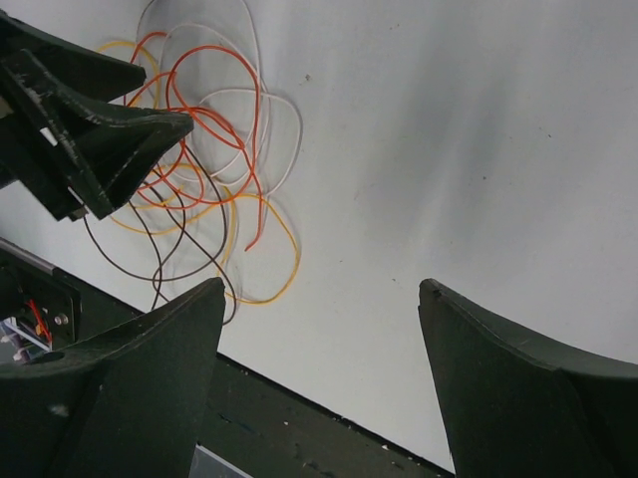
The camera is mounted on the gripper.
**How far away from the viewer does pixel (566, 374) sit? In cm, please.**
6.1 cm

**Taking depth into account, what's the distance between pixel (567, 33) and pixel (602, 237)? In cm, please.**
10.8 cm

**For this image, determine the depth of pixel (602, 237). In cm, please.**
21.2 cm

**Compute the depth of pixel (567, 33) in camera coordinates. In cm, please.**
19.1 cm

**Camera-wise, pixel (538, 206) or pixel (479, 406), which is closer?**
Pixel (479, 406)

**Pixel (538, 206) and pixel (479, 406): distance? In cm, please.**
16.5 cm

